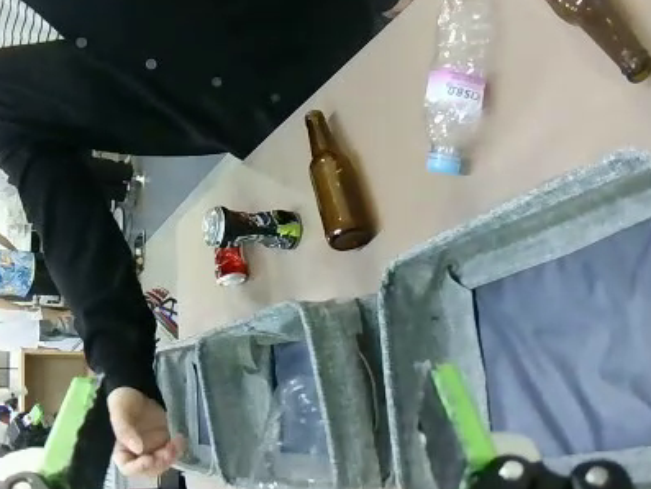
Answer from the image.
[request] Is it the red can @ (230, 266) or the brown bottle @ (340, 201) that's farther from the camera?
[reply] The red can.
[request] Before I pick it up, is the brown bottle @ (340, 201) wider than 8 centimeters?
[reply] No.
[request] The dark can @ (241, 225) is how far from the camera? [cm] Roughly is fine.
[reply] 84 centimeters.
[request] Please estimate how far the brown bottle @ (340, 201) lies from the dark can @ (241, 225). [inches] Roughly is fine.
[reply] 8 inches.
